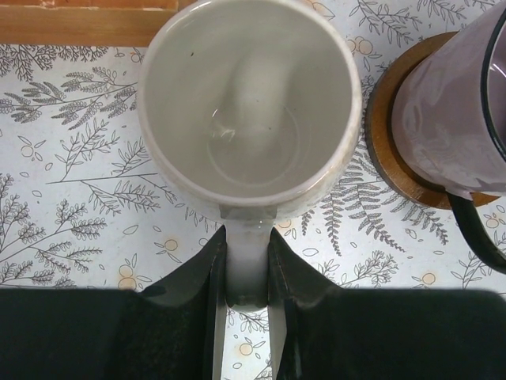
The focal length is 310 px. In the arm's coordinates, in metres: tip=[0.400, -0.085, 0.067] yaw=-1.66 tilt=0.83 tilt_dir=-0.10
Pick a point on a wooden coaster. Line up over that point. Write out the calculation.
Wooden coaster: at (385, 151)
Where the gripper would land: (247, 232)
Gap right in the picture ≈ 0.086 m
Gap up in the picture ≈ 0.043 m
Picture right, in the arm's axes = (cos(yaw), sin(yaw)) = (cos(-1.66), sin(-1.66)) = (-0.089, -0.996)
Picture up, in the arm's axes = (-sin(yaw), cos(yaw)) = (0.996, -0.089)
Move = gap right × picture right + gap up × picture up = 0.086 × (-0.089, -0.996) + 0.043 × (0.996, -0.089) = (0.035, -0.089) m
Goal = tip + move = (0.400, -0.085) + (0.035, -0.089) = (0.435, -0.174) m
Length of the move = √(0.035² + (-0.089)²) = 0.096 m
Lined up to begin with (within 0.02 m)? 0.096 ≥ 0.02, so no
